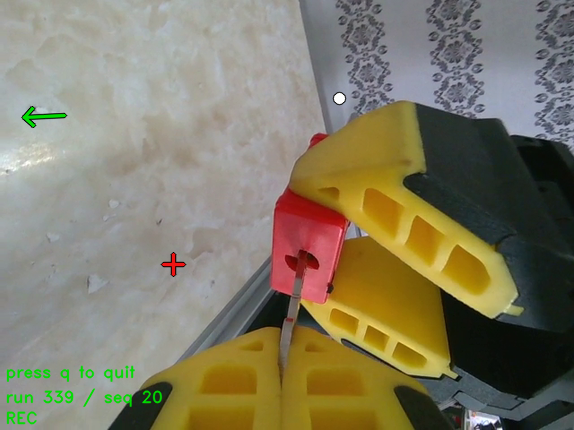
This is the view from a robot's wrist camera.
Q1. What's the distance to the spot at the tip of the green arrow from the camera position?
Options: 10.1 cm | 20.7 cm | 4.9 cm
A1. 20.7 cm

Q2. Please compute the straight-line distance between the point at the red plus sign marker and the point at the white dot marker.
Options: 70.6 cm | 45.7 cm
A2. 45.7 cm

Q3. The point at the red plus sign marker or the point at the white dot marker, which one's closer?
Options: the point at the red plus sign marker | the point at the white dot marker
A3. the point at the red plus sign marker

